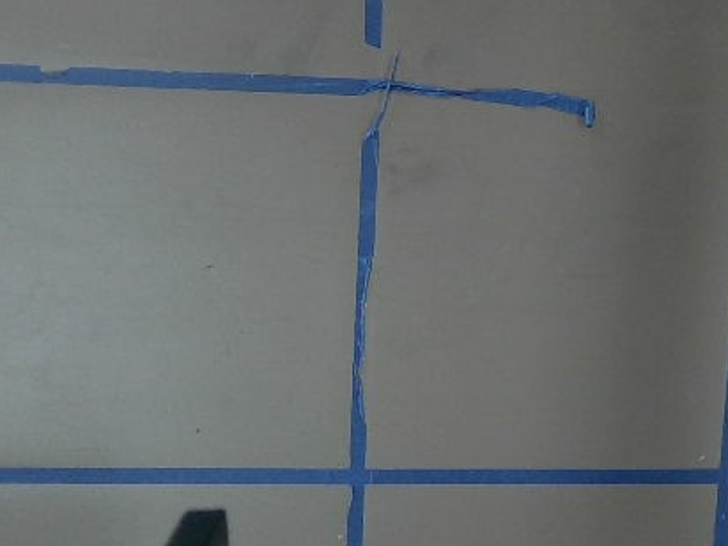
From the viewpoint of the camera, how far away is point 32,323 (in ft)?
1.639

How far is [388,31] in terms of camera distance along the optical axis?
47.6 centimetres

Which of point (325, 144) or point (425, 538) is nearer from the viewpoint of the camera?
point (325, 144)

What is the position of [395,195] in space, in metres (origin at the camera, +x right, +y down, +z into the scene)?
(0.019, -0.046, 0.493)

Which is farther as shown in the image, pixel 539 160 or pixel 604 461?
pixel 604 461

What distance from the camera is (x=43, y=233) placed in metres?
0.491

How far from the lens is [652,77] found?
48.5cm

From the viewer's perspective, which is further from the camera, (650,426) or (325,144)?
(650,426)

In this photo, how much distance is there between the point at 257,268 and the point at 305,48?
0.133 meters

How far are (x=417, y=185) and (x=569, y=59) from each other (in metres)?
0.119

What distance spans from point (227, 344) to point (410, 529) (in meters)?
0.164

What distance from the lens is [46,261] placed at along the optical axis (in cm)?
49.4

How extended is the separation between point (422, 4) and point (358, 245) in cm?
14.7

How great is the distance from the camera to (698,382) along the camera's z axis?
51.8 cm

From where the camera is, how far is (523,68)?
18.96 inches

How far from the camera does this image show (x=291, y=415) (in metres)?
0.514

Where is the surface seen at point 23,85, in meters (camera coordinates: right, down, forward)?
(-0.194, -0.107, 0.476)

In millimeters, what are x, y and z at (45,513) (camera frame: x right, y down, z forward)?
(-193, 145, 520)

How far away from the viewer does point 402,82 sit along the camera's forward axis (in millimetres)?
481

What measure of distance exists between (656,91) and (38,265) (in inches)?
15.07

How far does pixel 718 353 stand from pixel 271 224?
0.292 meters
